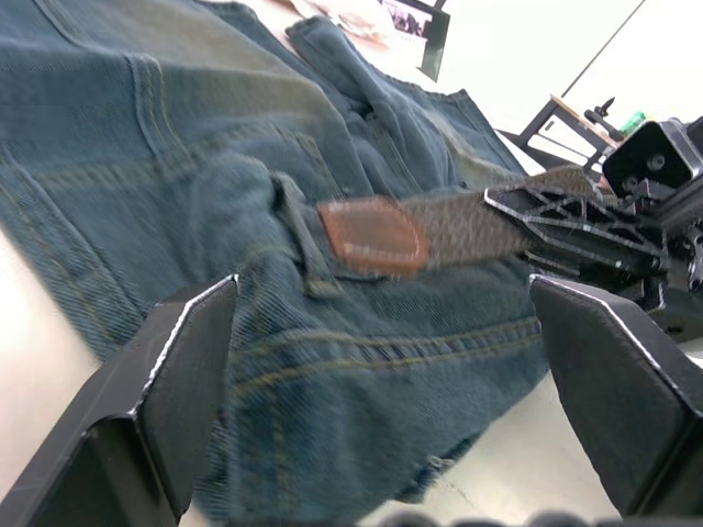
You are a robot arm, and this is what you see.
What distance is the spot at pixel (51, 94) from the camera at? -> ~16.6 cm.
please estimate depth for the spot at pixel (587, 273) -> ~18.4 cm.
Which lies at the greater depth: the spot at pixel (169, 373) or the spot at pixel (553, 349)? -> The spot at pixel (553, 349).
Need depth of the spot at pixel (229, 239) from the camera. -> ~14.7 cm.
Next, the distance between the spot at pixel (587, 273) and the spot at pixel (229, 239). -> ~14.8 cm.
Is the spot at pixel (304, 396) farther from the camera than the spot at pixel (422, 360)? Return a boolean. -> False
